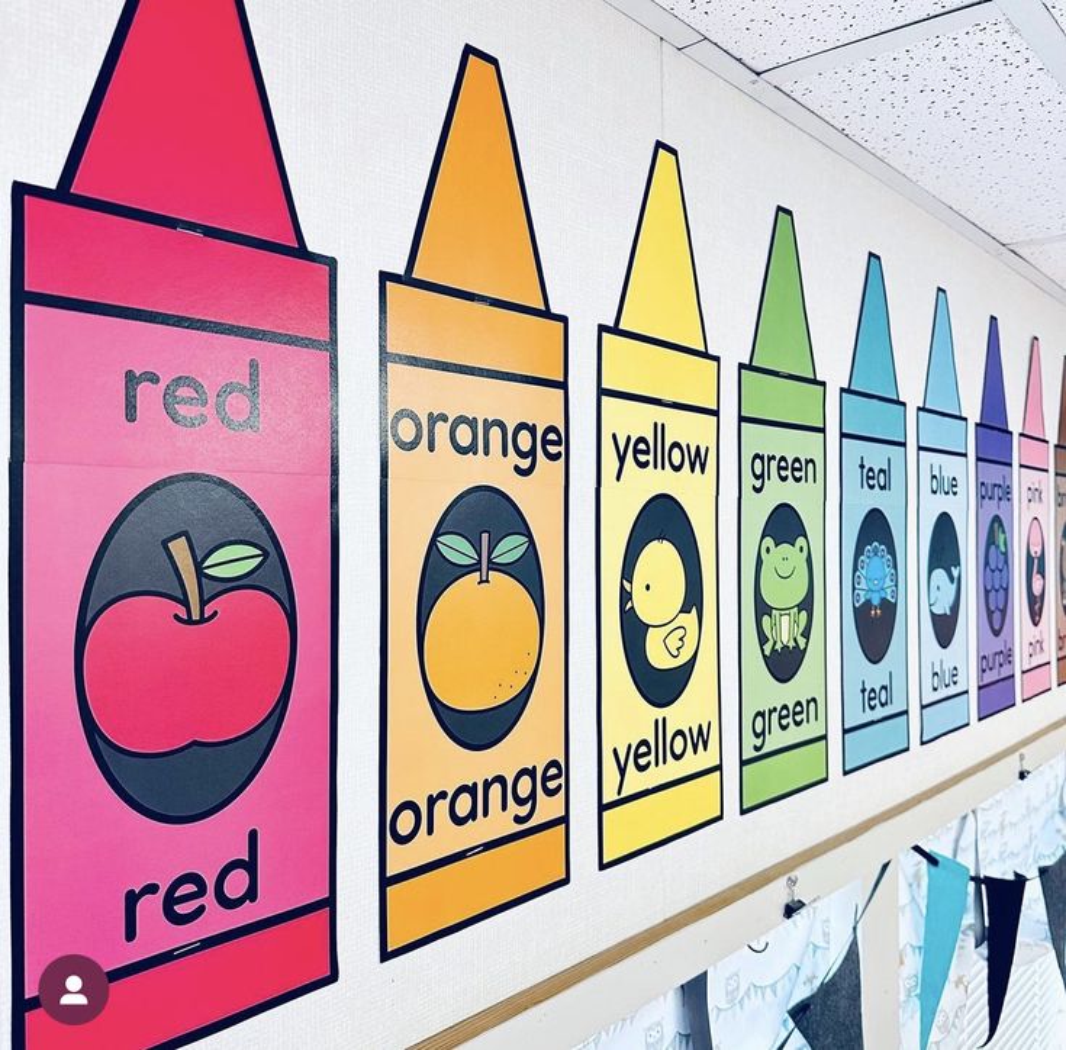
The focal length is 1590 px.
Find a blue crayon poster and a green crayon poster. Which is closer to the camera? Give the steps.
Blue crayon poster: at (875, 541), depth: about 174.9 cm
Green crayon poster: at (781, 543), depth: about 156.5 cm
Depths: 156.5 < 174.9
Answer: green crayon poster
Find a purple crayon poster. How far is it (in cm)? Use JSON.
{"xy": [994, 535], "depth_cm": 208.3}
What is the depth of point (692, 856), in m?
1.431
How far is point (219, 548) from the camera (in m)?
1.080
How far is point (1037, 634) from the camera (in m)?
2.234
